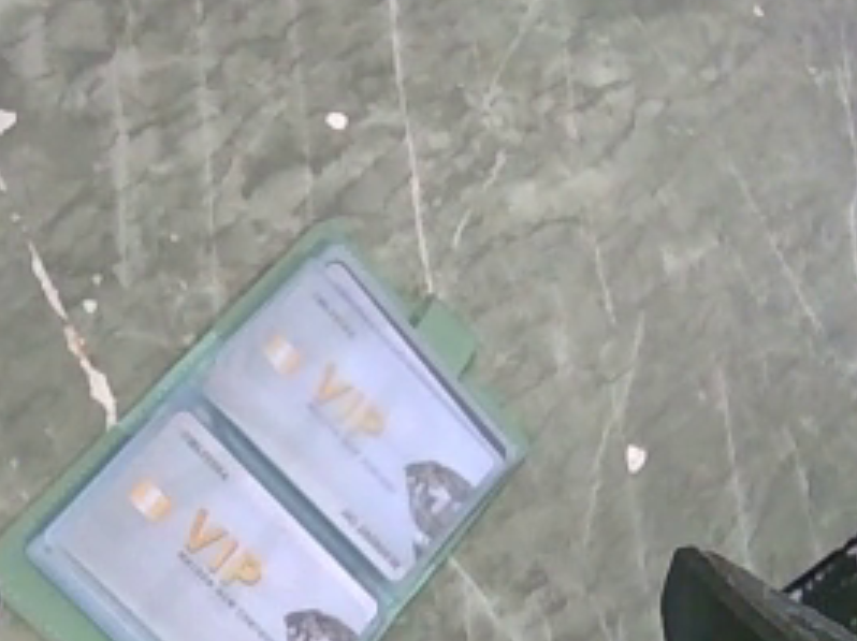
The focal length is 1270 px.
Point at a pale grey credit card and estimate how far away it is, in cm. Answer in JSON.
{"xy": [323, 381], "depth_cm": 38.8}
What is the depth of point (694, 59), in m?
0.514
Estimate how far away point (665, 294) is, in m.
0.480
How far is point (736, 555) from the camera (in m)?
0.471
